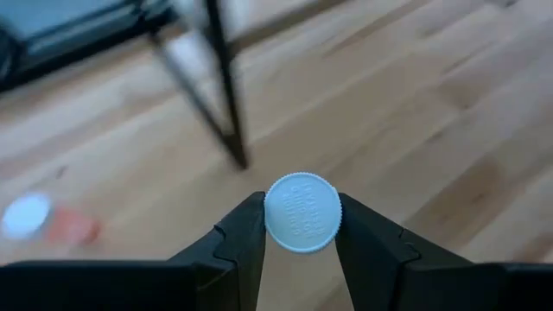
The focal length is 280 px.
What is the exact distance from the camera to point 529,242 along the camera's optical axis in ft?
0.759

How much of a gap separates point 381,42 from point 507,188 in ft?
0.646

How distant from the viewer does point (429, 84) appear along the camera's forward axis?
0.298m

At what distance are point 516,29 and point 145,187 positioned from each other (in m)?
0.454

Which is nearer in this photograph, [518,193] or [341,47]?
[518,193]

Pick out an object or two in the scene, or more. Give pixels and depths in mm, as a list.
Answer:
- medicine bottle [301,212]: 96 mm

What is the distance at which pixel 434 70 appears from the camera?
1.005 feet

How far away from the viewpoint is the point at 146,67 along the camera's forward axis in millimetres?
296

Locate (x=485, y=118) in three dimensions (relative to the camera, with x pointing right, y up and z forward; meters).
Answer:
(0.211, 0.040, 0.282)

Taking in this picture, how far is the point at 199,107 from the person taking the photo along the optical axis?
0.907 feet

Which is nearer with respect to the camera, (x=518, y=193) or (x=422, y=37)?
(x=518, y=193)

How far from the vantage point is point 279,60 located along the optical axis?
306 mm

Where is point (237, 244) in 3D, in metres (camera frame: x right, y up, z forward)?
(-0.010, -0.020, 0.065)

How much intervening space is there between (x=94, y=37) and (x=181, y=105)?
0.403 ft

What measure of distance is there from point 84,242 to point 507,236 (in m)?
0.348

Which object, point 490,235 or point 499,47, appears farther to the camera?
point 499,47

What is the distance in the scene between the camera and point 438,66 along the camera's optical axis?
30.9cm

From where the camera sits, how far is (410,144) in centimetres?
26.7
